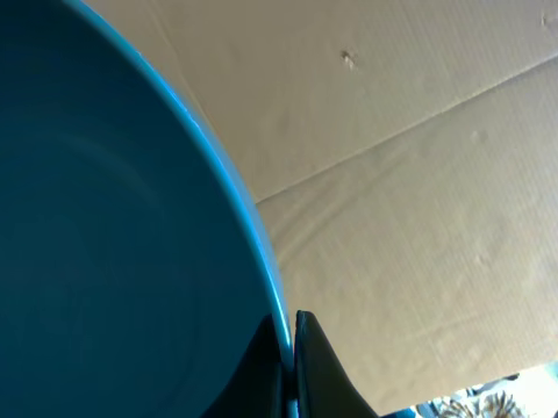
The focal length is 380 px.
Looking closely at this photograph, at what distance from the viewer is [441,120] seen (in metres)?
0.448

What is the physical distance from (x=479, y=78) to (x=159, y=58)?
0.384m

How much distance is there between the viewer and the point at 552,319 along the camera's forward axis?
1.665ft

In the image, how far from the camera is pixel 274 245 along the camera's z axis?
0.526 m

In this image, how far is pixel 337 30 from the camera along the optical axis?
43.3cm

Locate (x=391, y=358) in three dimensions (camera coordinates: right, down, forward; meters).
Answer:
(0.166, 0.221, 0.557)

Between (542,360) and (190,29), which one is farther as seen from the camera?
(542,360)

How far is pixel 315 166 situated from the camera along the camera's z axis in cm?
48.4

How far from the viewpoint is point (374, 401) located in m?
0.583

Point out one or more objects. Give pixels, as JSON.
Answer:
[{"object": "large dark-blue bowl", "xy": [63, 209]}]

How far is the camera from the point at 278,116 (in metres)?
0.472

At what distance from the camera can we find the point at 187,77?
1.550 feet

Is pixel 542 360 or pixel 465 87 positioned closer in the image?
pixel 465 87

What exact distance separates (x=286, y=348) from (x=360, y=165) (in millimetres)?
419

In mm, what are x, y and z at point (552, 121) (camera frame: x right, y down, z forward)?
(317, -102, 431)

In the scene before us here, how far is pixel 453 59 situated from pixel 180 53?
12.76 inches

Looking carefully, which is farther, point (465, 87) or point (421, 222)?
point (421, 222)
